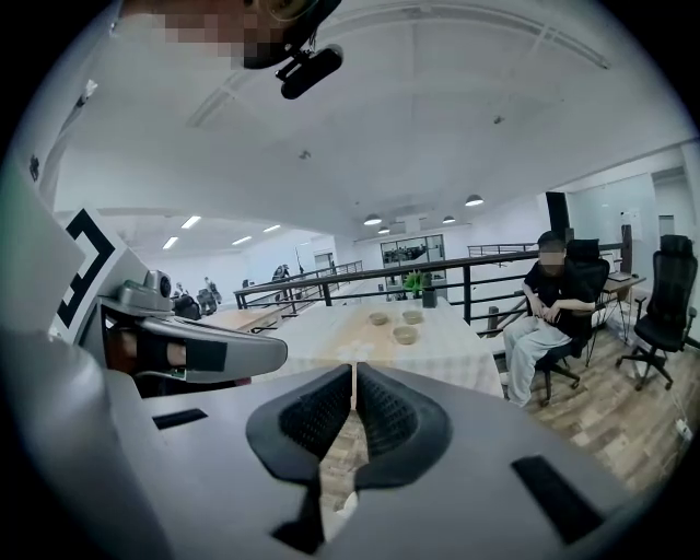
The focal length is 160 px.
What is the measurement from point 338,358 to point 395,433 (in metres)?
0.66

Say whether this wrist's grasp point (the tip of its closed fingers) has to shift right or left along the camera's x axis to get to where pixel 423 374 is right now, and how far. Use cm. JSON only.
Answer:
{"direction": "right", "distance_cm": 27.7}

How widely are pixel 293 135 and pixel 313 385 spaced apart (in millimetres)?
3723

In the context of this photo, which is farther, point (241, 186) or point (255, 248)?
point (255, 248)

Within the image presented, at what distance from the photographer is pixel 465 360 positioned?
0.52 meters

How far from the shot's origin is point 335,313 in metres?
1.25

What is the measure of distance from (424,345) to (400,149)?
418.8 centimetres

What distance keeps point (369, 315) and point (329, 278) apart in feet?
2.49

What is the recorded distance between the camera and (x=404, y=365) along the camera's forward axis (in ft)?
1.94

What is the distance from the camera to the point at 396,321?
0.95m

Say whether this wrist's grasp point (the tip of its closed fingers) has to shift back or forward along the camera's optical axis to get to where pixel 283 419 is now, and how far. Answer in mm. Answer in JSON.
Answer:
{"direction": "back", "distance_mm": 54}

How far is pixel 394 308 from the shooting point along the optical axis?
3.806ft

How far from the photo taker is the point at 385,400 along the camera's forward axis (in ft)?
0.24

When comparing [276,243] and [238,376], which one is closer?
[238,376]

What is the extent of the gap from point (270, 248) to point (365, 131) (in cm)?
450.0

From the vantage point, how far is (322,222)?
4588 mm

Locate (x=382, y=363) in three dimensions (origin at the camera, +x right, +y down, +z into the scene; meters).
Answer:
(0.110, 0.314, 0.613)

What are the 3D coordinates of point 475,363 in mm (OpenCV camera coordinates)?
(460, 303, 514)

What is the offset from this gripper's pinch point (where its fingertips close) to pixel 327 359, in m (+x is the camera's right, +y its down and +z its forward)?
(-0.109, 0.273, 0.571)

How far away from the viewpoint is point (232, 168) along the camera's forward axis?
1906 millimetres

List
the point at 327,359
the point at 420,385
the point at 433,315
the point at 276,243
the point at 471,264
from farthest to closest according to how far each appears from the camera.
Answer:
the point at 276,243, the point at 471,264, the point at 433,315, the point at 327,359, the point at 420,385

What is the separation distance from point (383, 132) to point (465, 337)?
12.623 feet

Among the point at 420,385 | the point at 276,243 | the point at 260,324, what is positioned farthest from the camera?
the point at 276,243

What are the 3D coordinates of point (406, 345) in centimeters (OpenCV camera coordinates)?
(22.8, 26.7, 68.6)

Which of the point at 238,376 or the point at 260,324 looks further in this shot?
the point at 260,324

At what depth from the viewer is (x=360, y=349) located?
716 mm

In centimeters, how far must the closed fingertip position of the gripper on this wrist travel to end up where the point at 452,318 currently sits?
91.6
